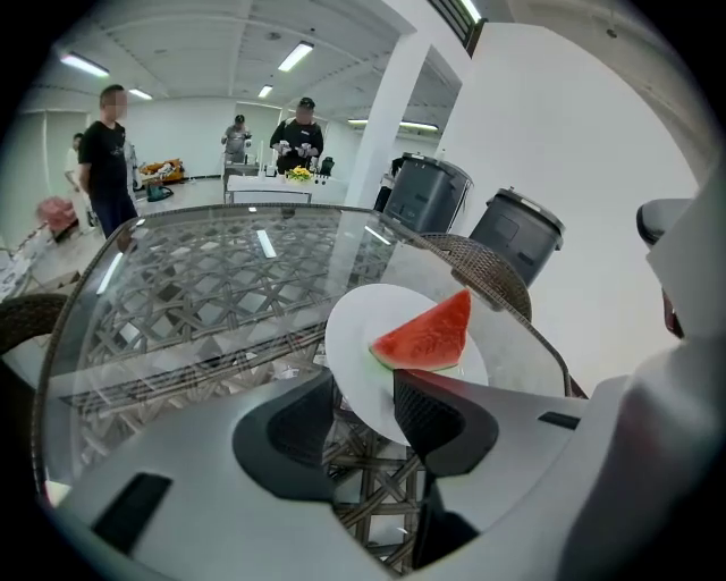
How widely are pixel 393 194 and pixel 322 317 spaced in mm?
1542

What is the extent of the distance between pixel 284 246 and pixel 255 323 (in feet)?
0.453

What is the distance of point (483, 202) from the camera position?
1.451 metres

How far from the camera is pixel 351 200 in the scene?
5.381ft

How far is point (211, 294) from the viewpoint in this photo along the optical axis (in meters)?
0.138

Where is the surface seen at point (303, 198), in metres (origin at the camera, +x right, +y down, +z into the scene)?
(-0.515, -0.766, 1.302)

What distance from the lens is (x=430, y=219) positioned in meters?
1.274

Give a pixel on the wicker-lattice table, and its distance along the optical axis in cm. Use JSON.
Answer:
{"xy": [205, 285], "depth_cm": 14.3}

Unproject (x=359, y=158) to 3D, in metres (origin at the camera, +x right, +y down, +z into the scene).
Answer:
(-0.053, -1.269, 1.430)

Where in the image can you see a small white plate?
(361, 342)

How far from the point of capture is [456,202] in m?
1.224

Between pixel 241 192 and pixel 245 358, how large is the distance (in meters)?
1.415

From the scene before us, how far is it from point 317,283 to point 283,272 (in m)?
0.044

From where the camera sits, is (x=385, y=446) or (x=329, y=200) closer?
(x=385, y=446)

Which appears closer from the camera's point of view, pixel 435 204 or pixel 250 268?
pixel 250 268

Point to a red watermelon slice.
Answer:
(430, 337)

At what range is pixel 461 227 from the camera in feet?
5.236

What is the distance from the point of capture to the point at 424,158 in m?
1.072

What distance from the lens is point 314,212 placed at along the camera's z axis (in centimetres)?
35.9

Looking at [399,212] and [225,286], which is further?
[399,212]
